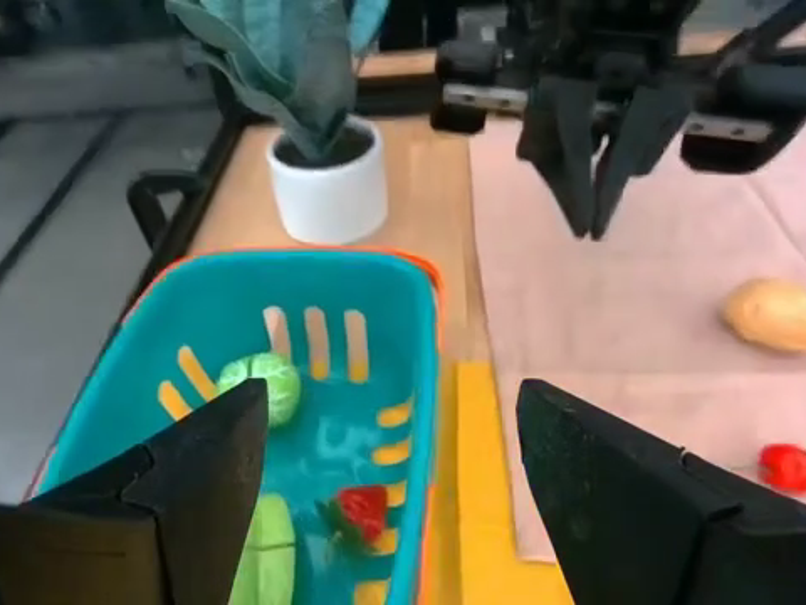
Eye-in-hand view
[INFO] the green lettuce at pixel (281, 385) depth (from camera): 12.7 inches
[INFO] offset from gripper axis to the strawberry at pixel (358, 508): left by 0.2 inches and down by 5.6 inches
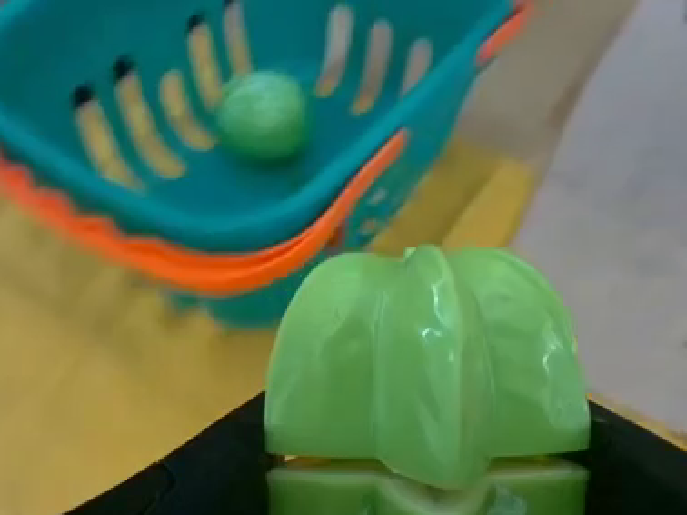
[INFO] the light green ridged toy fruit at pixel (426, 395) depth (from camera): 3.2 inches
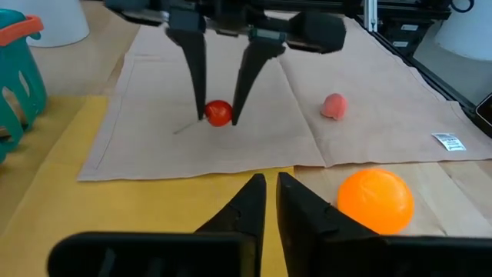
[INFO] the tan cloth at pixel (254, 131) depth (from camera): 10.8 inches
